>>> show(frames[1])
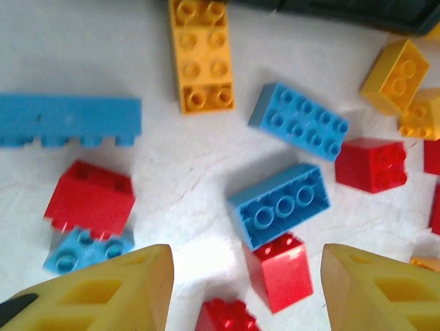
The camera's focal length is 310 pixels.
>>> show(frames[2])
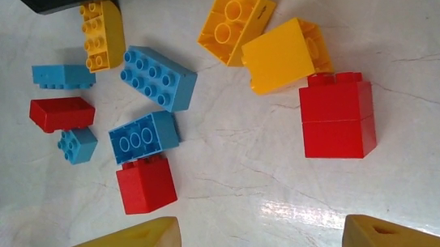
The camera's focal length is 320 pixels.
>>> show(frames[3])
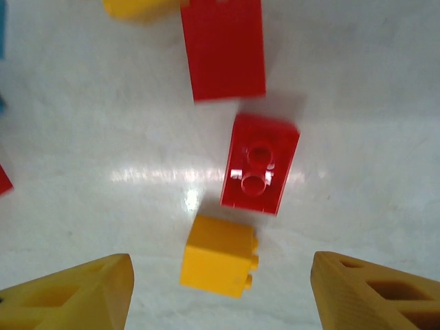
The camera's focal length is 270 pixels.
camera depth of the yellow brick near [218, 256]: 0.15 metres.
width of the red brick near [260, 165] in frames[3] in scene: 0.03 metres.
